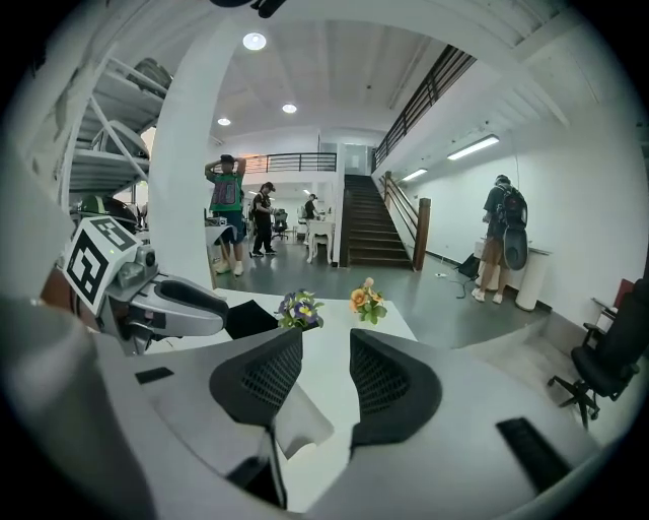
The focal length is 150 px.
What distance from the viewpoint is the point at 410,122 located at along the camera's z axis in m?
2.481

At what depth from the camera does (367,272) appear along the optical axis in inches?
94.34

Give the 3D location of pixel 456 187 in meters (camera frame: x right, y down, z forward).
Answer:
(2.778, -1.471, 2.549)

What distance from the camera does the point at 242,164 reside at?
182.2 cm

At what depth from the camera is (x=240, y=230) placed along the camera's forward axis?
1899 millimetres

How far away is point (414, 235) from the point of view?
2.909 m

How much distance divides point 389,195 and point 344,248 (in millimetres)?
2481

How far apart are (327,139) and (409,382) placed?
6.615m

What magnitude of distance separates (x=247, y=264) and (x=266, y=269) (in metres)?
0.512

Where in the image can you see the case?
(299, 420)

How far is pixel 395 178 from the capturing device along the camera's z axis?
4.271 m

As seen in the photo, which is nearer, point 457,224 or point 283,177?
point 457,224

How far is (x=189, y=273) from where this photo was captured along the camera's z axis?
69.8cm

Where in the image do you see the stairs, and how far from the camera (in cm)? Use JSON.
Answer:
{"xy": [370, 229], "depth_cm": 334.3}

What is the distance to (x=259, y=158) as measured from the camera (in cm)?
518.2

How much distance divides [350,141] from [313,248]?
4.723m

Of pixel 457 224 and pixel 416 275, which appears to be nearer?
pixel 416 275

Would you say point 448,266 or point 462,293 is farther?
point 448,266

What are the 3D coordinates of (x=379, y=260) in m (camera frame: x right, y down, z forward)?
(0.965, 0.078, 2.716)
